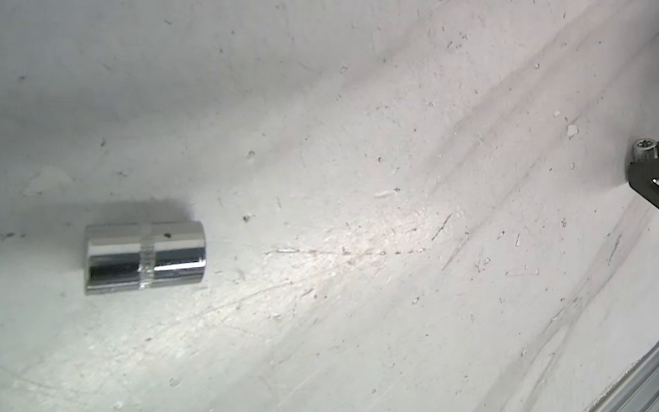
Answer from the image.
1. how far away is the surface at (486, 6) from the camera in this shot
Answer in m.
0.180 metres.
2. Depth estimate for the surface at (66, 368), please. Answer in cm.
15.6 centimetres.
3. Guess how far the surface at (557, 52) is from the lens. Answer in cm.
20.3 centimetres.
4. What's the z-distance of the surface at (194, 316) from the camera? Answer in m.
0.166 metres.
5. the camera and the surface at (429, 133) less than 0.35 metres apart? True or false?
True.
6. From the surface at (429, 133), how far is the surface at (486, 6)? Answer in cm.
5.6 centimetres.
